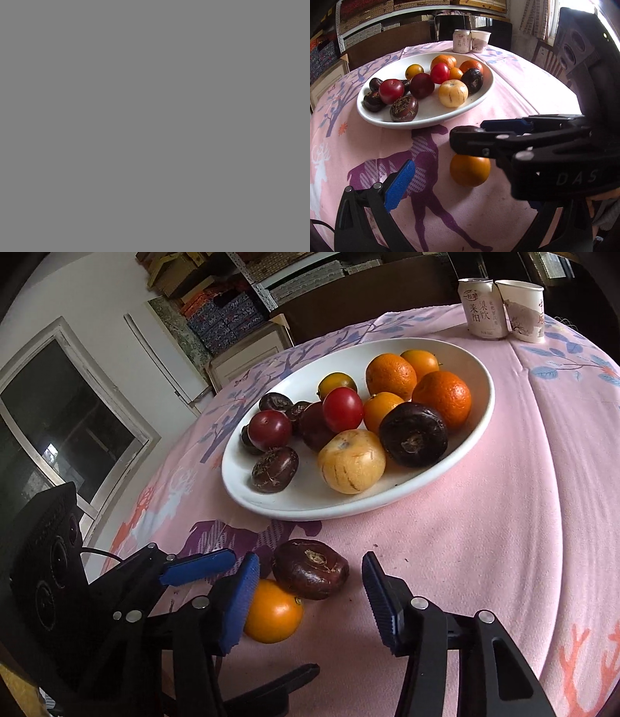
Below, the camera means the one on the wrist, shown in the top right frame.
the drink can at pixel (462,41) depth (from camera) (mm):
331
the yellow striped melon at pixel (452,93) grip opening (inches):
1.6
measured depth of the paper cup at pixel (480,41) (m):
0.334
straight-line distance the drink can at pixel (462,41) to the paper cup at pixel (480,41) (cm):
6.3
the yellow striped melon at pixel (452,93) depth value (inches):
5.7
